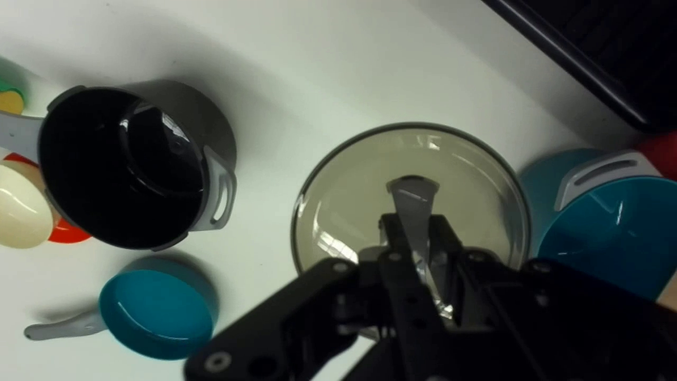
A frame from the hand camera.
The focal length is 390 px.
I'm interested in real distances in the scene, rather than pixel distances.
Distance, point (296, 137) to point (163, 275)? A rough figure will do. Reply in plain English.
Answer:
About 20 centimeters.
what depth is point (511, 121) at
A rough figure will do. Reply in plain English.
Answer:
It's about 32 centimeters away.
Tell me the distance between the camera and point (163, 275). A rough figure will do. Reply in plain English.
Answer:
Roughly 39 centimeters from the viewpoint.
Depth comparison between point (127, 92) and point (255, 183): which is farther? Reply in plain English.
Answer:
My answer is point (255, 183).
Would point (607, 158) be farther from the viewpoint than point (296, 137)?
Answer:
no
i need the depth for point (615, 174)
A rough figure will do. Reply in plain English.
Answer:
25 centimeters.
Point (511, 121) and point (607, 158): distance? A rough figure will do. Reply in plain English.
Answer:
Close to 8 centimeters.
